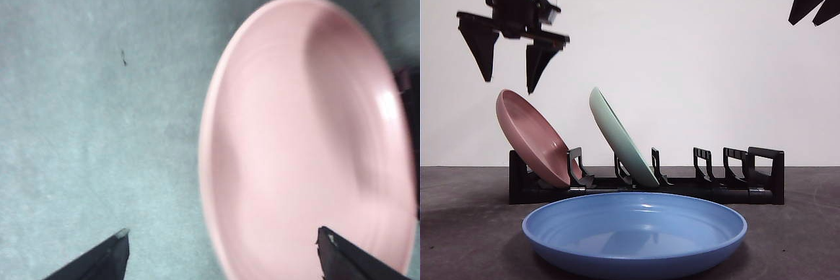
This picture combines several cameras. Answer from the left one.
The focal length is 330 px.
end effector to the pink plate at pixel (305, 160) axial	117 millimeters
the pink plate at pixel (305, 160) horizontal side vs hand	right
